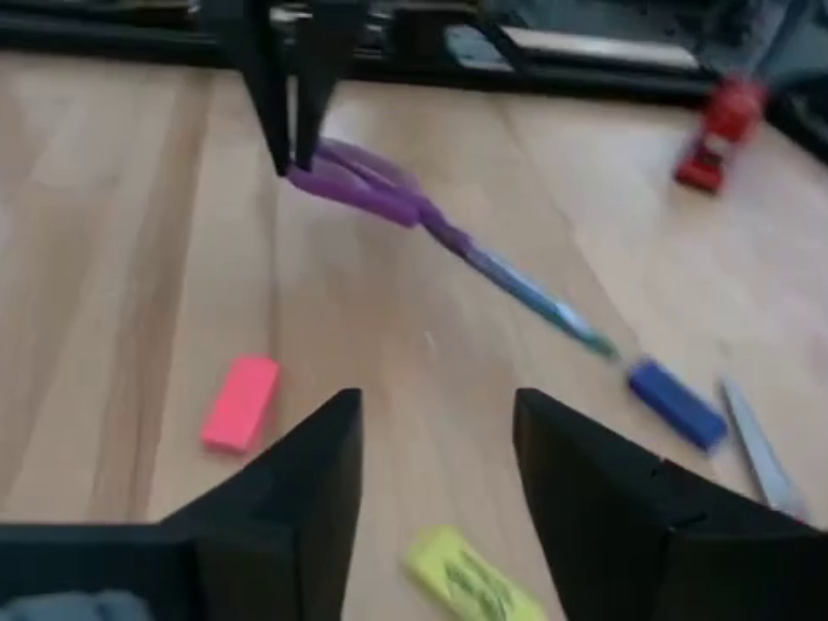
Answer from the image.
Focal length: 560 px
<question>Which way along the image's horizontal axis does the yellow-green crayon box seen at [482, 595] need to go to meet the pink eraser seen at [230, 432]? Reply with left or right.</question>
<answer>left</answer>
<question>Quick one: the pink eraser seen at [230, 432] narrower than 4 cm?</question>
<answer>Yes</answer>
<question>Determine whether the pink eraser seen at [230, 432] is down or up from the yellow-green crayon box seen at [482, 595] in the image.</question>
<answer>up</answer>
